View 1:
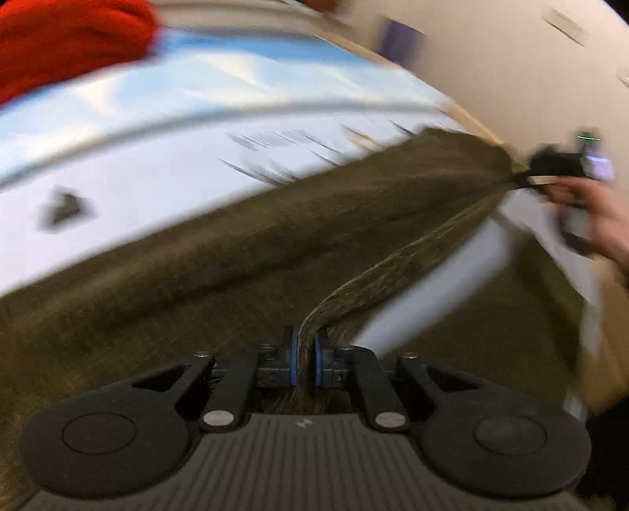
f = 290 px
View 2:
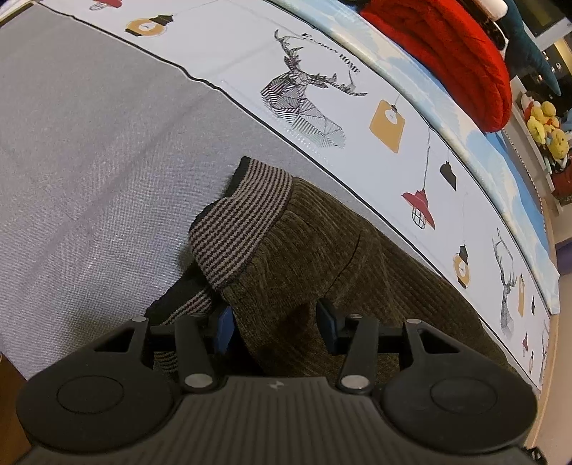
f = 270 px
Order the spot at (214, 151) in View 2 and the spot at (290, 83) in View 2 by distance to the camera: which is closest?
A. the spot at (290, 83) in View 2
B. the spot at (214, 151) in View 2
B

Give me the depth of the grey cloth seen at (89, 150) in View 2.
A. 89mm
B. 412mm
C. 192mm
C

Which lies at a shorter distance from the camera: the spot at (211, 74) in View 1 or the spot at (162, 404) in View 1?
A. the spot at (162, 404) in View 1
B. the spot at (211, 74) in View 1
A

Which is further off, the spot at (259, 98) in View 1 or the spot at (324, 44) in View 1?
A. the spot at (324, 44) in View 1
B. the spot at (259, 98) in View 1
A

